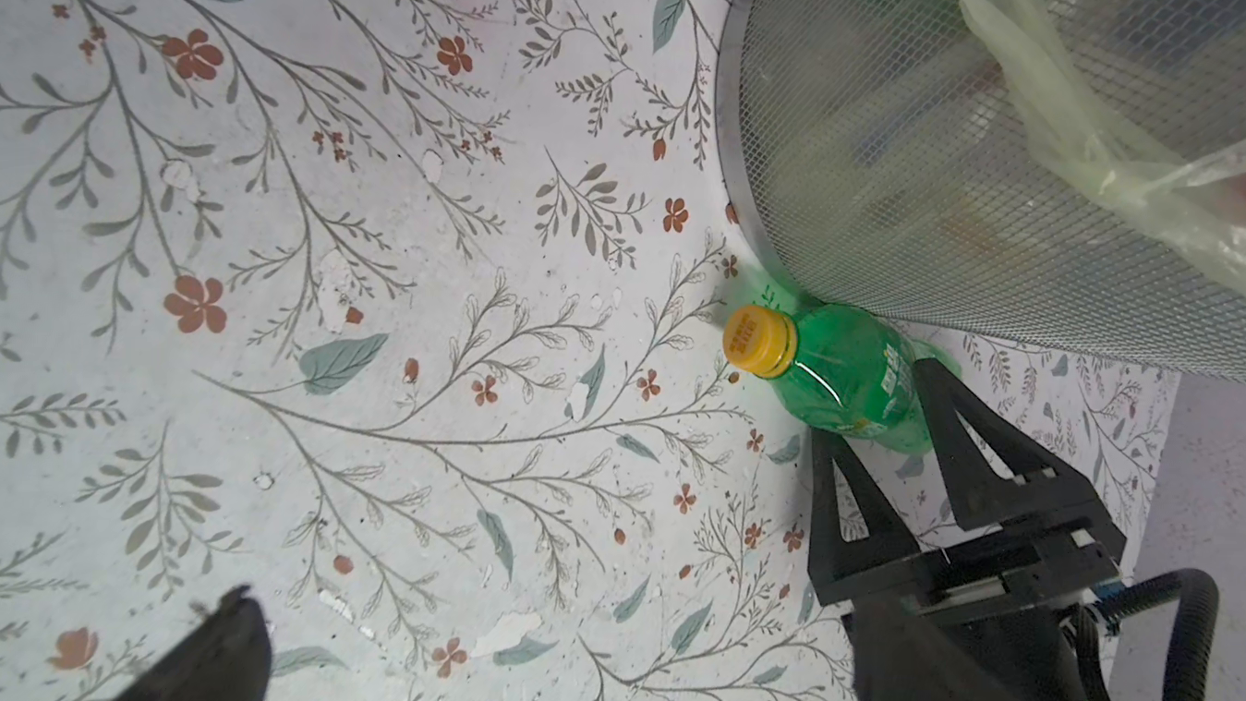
> For the yellow cap, is its width over 1.6 centimeters?
yes
> How far from the camera would you say the yellow cap is?
It's 28.0 centimeters away.
